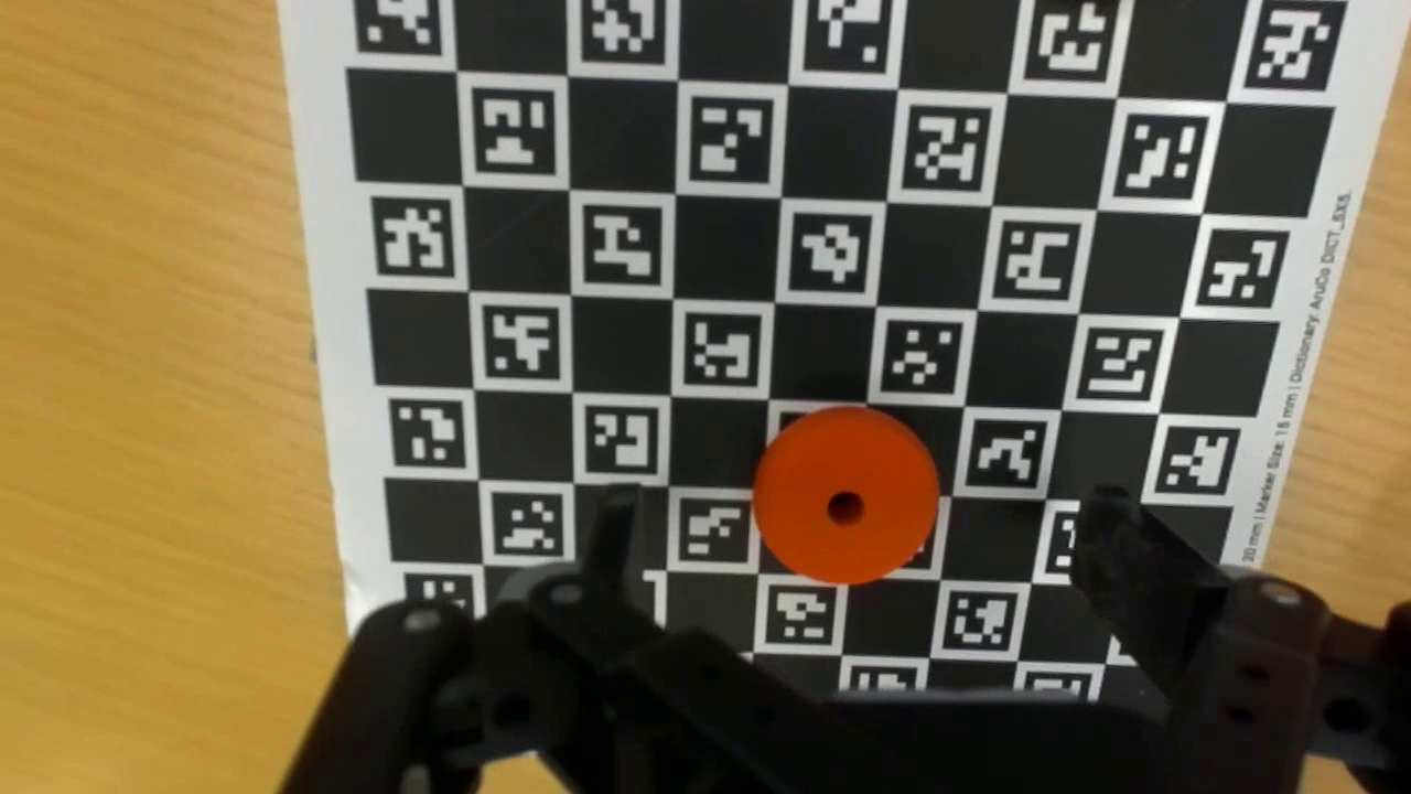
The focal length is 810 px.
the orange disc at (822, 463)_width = 3.7 cm.
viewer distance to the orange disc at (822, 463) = 15.7 cm.
